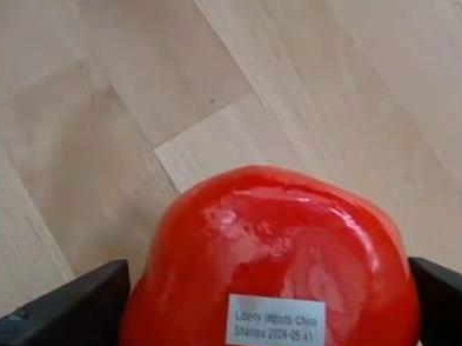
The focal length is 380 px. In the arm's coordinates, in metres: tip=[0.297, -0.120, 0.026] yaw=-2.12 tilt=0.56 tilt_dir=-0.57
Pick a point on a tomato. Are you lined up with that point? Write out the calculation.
Tomato: at (266, 234)
Going straight down, the gripper lands at: (265, 279)
Error right in the picture ≈ -0.004 m
Error up in the picture ≈ 0.008 m
Picture right, in the arm's axes = (cos(yaw), sin(yaw)) = (cos(-2.12), sin(-2.12)) = (-0.522, -0.853)
Picture up, in the arm's axes = (-sin(yaw), cos(yaw)) = (0.853, -0.522)
Move = error right × picture right + error up × picture up = -0.004 × (-0.522, -0.853) + 0.008 × (0.853, -0.522) = (0.009, -0.001) m
Goal = tip + move = (0.297, -0.120) + (0.009, -0.001) = (0.306, -0.121) m
Distance to move = √(0.009² + (-0.001)²) = 0.009 m
Lined up (within 0.02 m)? 0.009 < 0.02, so yes
